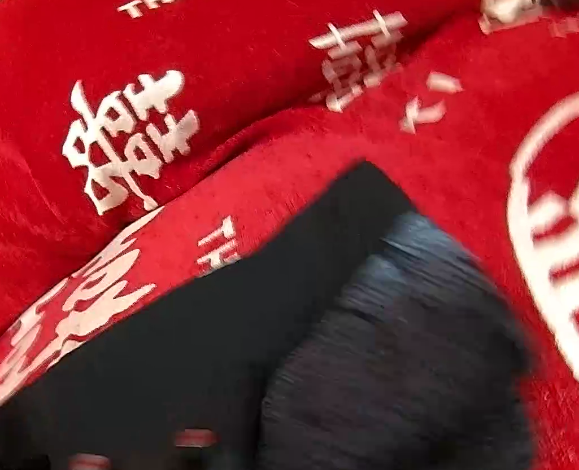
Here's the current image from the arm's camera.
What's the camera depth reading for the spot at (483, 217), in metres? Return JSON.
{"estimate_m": 0.18}
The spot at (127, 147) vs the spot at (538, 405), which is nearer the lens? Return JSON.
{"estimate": "spot at (538, 405)"}
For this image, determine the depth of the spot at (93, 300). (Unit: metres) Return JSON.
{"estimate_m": 0.30}
